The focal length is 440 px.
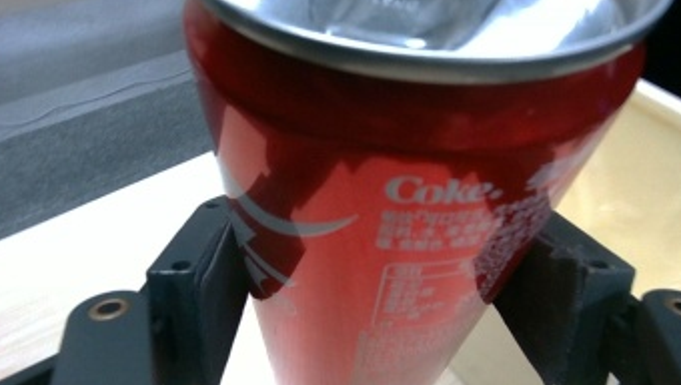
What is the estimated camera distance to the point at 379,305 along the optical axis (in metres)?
0.062

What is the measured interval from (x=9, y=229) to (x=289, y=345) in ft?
4.392

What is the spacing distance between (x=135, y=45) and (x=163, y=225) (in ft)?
5.381

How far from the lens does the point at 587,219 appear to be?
31.8cm

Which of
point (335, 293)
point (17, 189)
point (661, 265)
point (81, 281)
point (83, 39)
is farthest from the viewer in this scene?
point (83, 39)

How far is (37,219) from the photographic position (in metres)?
1.134

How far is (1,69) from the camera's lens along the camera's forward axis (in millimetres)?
1571

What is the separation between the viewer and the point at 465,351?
264mm

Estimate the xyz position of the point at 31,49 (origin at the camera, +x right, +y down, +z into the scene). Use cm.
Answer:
(-120.6, -55.8, 166.6)

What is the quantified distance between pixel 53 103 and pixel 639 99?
66.25 inches

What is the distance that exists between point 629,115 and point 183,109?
4.642 ft

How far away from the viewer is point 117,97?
1.495 meters

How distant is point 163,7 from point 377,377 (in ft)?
7.168

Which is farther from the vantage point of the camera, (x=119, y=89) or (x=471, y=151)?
(x=119, y=89)

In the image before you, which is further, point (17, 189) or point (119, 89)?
point (119, 89)

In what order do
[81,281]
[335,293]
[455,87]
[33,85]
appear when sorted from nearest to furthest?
[455,87]
[335,293]
[81,281]
[33,85]

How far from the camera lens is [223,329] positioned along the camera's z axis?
0.261 ft

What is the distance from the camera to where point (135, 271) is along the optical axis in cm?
32.3

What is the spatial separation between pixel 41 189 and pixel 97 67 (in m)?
0.617

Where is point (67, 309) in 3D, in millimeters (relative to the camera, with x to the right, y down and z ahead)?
(-193, 83, 301)

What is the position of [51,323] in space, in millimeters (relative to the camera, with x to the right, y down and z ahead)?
(-199, 90, 293)

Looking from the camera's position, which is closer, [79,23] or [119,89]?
[119,89]

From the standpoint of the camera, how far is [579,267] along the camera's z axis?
7.0cm
